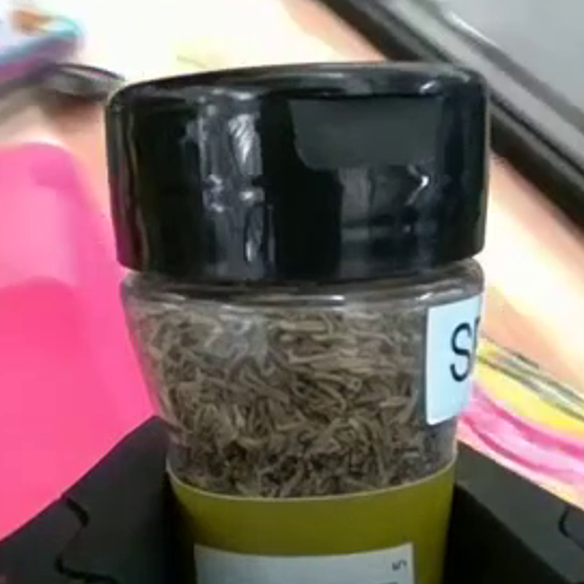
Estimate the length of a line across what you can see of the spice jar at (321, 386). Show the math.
Actual size ≈ 3.5 cm
Endpoints: (149, 386), (470, 386)
Size in the image = 470 − 149 = 321 px
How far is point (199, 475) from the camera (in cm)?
7.5
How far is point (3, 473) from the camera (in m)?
0.264
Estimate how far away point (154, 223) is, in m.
0.071
